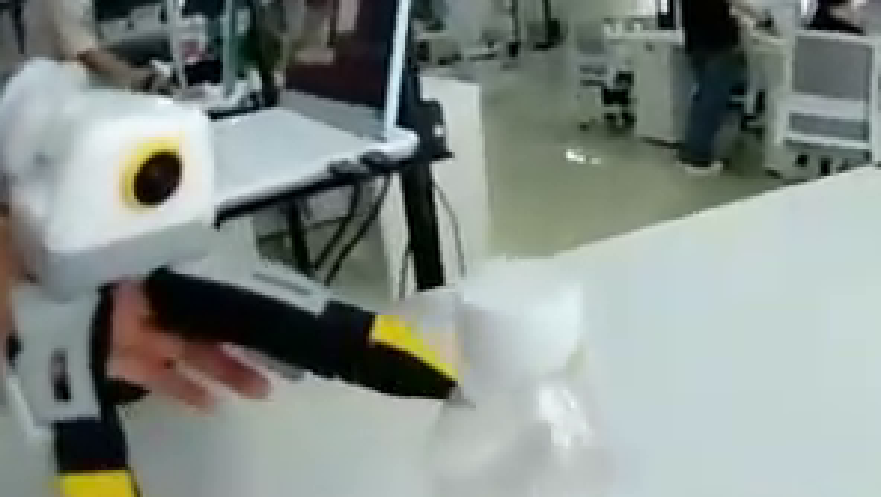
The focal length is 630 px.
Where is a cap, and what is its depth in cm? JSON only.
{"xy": [519, 310], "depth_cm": 14.3}
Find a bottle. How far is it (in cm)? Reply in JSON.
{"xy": [519, 453], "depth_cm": 15.3}
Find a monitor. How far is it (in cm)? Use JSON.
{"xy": [346, 1], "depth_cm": 52.8}
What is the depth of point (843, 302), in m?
0.46
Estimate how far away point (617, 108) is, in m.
4.39
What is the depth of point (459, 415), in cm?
16.5
